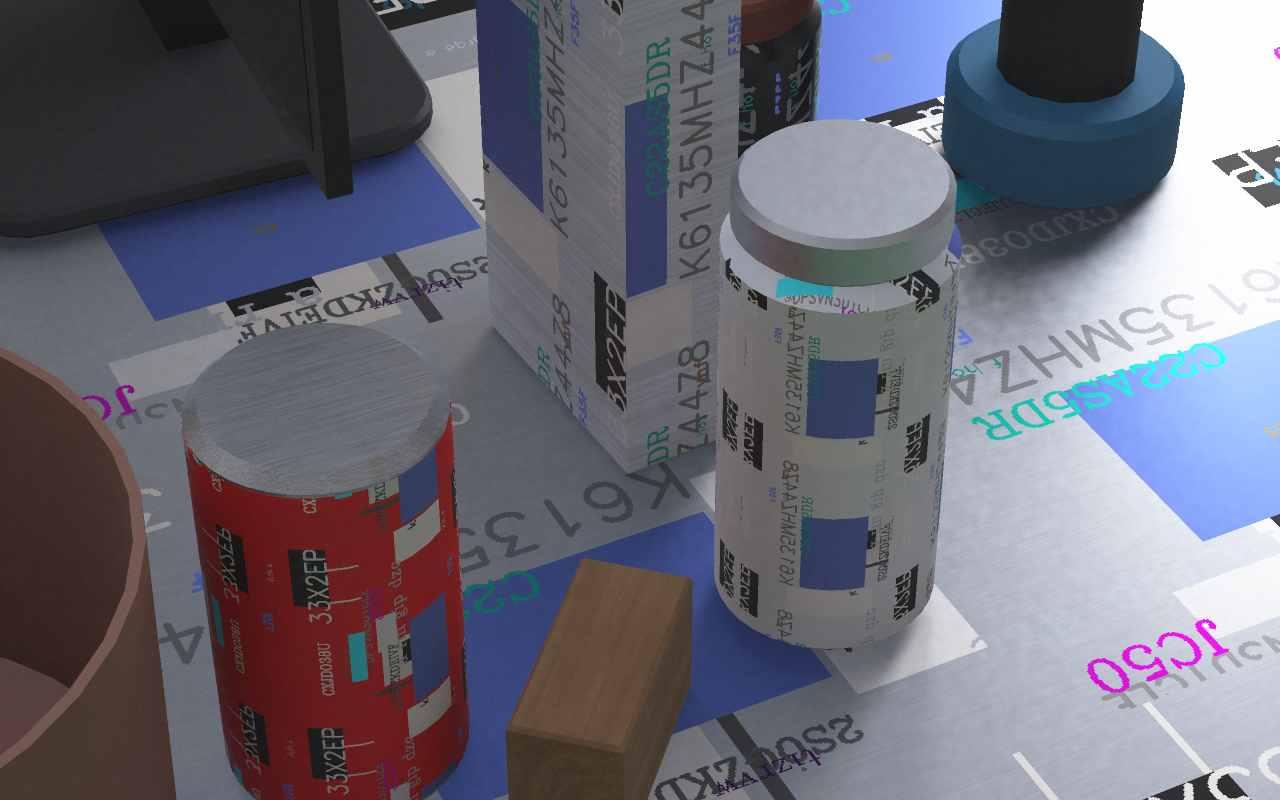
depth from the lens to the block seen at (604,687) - 73 cm
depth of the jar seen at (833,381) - 73 cm
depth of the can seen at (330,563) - 68 cm
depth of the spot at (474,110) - 101 cm
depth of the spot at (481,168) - 99 cm
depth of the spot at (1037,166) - 95 cm
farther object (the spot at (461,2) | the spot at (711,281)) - the spot at (461,2)
